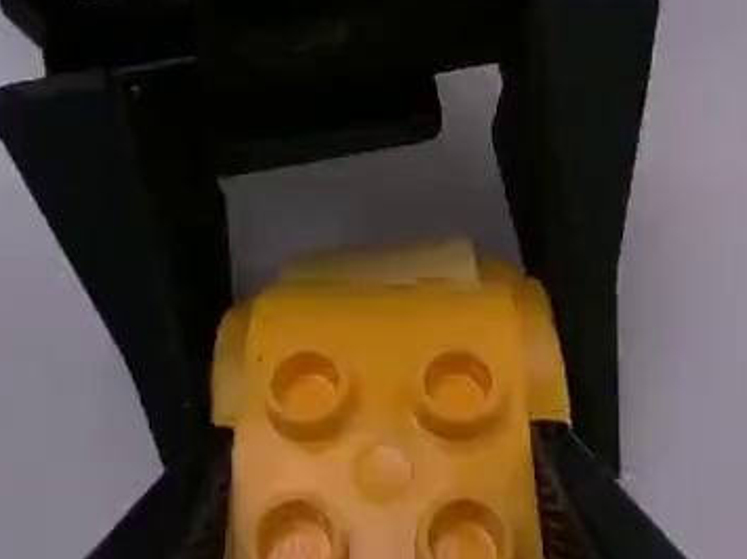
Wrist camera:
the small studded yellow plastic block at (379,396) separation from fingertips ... 12 mm.
